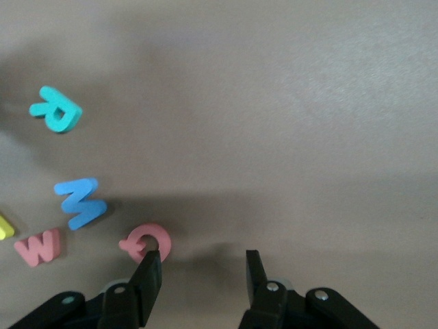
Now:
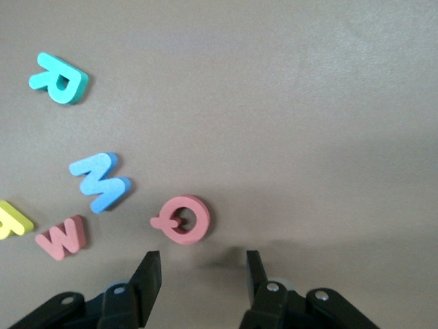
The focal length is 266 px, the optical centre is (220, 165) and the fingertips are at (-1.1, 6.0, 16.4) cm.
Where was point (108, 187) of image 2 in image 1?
[86, 208]
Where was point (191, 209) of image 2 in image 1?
[155, 236]
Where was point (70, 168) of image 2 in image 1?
[55, 188]
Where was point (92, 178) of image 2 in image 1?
[73, 199]
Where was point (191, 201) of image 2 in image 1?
[156, 230]
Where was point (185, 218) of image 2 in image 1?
[150, 243]
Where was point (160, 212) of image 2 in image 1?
[128, 236]
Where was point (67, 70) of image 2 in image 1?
[65, 104]
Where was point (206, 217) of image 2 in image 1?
[168, 242]
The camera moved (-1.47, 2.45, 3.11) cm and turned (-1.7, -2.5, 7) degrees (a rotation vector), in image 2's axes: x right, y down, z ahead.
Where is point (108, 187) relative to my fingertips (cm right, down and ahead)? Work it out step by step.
Same point in image 1: (86, 208)
Lens distortion: small
Corrected for the turn = (86, 208) rotated by (1.7, 2.5, -7) degrees = (106, 214)
Shift in y = 214 - 187 = 27 px
Pixels from centre = 214 - 165 = 49 px
Depth = (focal length × move down - pixels from centre × move ahead) / shift = (266 × 2.45 - 49 × 3.11) / 27 = (651.7 - 152.39) / 27 = 499.31 / 27 = 18.5 cm
Right of the camera = (x - centre x) × depth / focal length = (108 - 220) × 18.5 / 266 = -7.8 cm
Down from the camera = (y - centre y) × depth / focal length = (187 - 165) × 18.5 / 266 = 1.5 cm
Offset = (right, down, depth) - fingertips = (-7.8, 1.5, 18.5) - (-1.1, 6.0, 16.4) = (-6.7, -4.5, 2.1) cm
Between the fingers? no
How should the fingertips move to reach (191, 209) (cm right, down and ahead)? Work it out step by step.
Same point in image 1: (155, 236)
Lens distortion: small
Corrected for the turn = (155, 236) rotated by (1.7, 2.5, -7) degrees = (176, 234)
Shift in y = 234 - 209 = 25 px
Pixels from centre = 234 - 165 = 69 px
Depth = (focal length × move down - pixels from centre × move ahead) / shift = (266 × 2.45 - 69 × 3.11) / 25 = (651.7 - 214.59) / 25 = 437.11 / 25 = 17.5 cm
Right of the camera = (x - centre x) × depth / focal length = (191 - 220) × 17.5 / 266 = -1.9 cm
Down from the camera = (y - centre y) × depth / focal length = (209 - 165) × 17.5 / 266 = 2.9 cm
Offset = (right, down, depth) - fingertips = (-1.9, 2.9, 17.5) - (-1.1, 6.0, 16.4) = (-0.8, -3.1, 1.1) cm
Between the fingers? no
